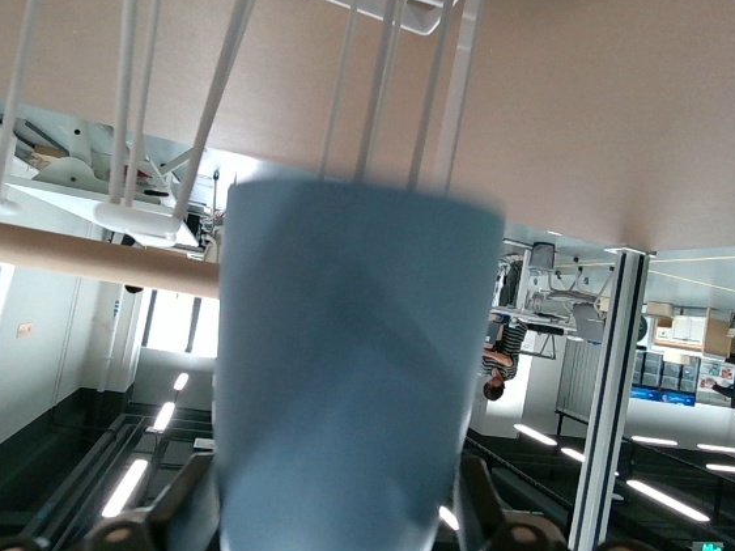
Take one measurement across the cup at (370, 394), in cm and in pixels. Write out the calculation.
Physical size ≈ 6.4 cm
Opposite edges: (213, 376), (470, 407)
Size in pixels = √((470 - 213)² + (407 - 376)²) = 259 px
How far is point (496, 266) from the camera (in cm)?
12.1
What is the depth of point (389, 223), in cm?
10.2
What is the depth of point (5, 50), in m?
0.432
